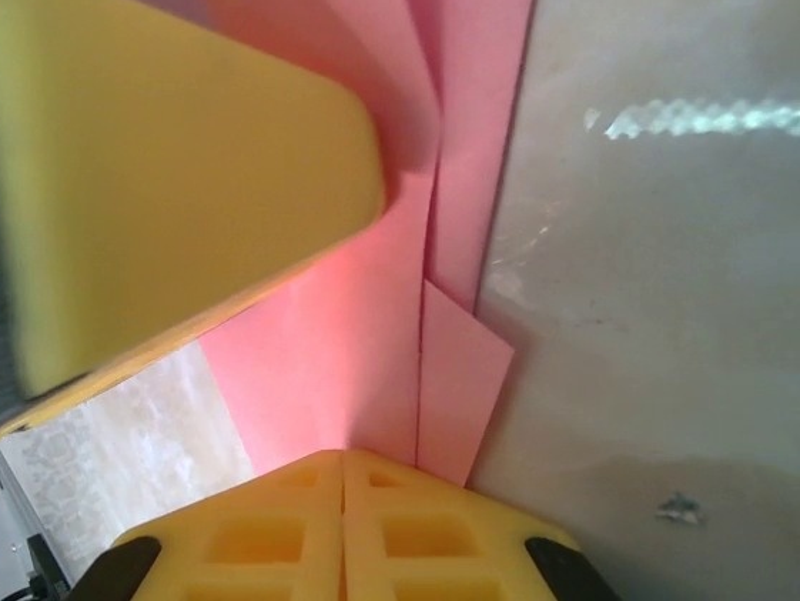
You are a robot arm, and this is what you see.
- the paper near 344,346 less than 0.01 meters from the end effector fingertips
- No
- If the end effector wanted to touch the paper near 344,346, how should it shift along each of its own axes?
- 0.001 meters left, 0.023 meters up and 0.006 meters forward
